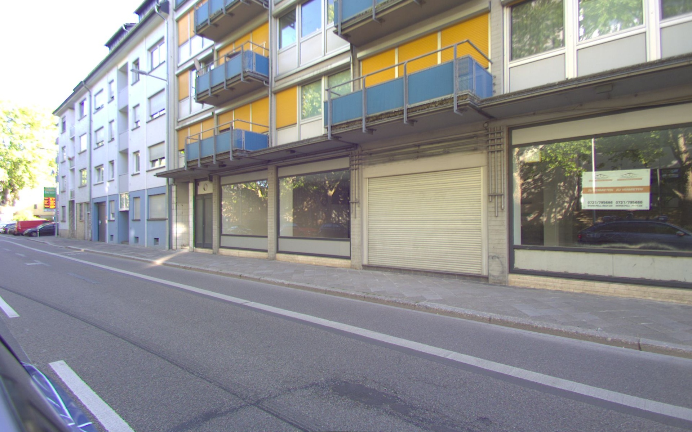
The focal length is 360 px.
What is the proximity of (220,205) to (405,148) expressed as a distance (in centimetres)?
939

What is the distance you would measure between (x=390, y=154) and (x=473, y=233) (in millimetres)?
2991

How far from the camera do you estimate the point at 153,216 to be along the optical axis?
2051cm

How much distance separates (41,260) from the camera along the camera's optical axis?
1604cm

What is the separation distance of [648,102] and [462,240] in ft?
13.6

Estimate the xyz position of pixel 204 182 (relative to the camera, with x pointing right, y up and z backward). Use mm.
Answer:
(-6306, 1443, -16665)

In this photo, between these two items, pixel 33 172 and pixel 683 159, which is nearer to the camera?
pixel 683 159

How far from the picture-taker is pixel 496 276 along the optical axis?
785 centimetres

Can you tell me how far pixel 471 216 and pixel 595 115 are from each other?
3.00m

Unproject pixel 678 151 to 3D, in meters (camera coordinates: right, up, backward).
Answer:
(7.91, 1.44, -8.41)

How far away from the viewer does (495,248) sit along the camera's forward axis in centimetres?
784

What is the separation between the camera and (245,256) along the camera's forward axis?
47.1 feet

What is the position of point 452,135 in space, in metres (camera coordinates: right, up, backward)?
(2.67, 1.85, -8.62)

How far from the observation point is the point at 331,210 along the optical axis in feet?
69.4

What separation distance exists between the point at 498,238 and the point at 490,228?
0.26 m

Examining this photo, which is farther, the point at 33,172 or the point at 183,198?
the point at 33,172

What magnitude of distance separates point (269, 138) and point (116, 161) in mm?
17204

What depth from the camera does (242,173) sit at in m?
14.5

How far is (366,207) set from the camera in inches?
407

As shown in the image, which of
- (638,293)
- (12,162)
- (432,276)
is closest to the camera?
(638,293)

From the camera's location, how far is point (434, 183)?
8.95 m

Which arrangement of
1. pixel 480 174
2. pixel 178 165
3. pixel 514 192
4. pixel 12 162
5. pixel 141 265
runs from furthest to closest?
pixel 12 162
pixel 178 165
pixel 141 265
pixel 480 174
pixel 514 192

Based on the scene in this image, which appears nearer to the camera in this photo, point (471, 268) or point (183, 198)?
point (471, 268)
